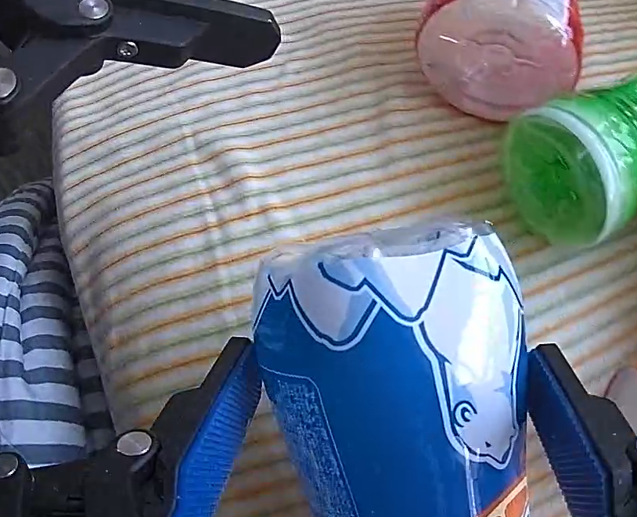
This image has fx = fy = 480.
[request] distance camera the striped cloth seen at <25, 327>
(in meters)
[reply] Depth: 0.233 m.
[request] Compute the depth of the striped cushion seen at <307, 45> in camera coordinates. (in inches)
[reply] I'd say 10.1 in.
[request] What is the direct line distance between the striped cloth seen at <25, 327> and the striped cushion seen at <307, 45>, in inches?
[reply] Best guess: 8.9 in.
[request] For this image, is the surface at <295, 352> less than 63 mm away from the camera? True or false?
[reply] false
